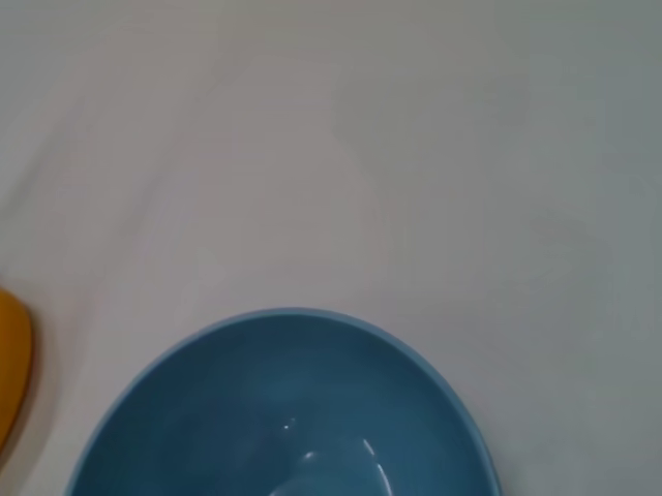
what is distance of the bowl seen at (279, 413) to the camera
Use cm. About 24.5 cm
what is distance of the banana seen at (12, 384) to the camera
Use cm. About 30.6 cm
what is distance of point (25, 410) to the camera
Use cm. About 30.9 cm
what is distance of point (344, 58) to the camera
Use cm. About 35.7 cm
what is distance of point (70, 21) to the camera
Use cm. About 44.5 cm
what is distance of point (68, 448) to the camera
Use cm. About 29.3 cm
